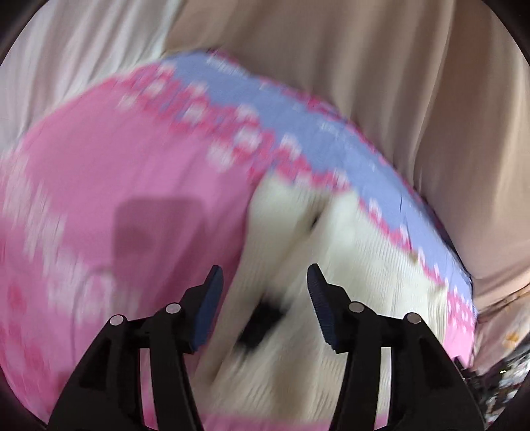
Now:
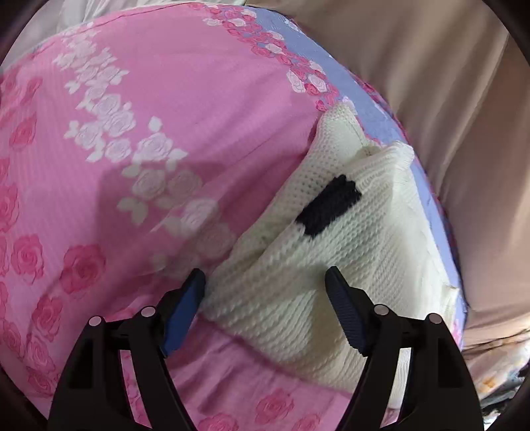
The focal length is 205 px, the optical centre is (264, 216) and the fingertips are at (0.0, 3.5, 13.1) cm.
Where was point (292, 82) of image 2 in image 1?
[217, 161]
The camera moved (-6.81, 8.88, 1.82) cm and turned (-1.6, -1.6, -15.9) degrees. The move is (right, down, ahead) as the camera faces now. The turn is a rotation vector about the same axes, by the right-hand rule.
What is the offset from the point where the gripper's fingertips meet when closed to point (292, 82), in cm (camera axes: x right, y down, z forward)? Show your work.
Same point in image 1: (217, 161)
Lens distortion: too large to triangulate
Depth by eye ~ 23.4 cm
Right of the camera ~ 3.9 cm
Down from the camera ~ -18.3 cm
From the fingertips = (right, down, depth) - fingertips = (3.9, -18.3, 23.4) - (0.0, 3.5, 13.1) = (3.9, -21.8, 10.3) cm
Would closing now pinch that exact spot? no
